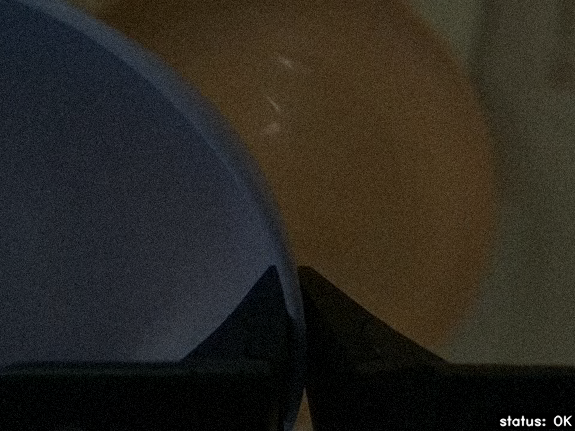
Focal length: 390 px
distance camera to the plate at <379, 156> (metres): 0.239
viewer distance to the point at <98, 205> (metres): 0.116
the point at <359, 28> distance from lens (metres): 0.235
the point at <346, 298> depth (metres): 0.083
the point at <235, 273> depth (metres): 0.112
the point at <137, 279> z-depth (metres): 0.123
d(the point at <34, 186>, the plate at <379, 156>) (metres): 0.184
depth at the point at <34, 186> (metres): 0.114
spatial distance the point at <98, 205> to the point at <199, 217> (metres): 0.034
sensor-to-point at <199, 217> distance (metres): 0.110
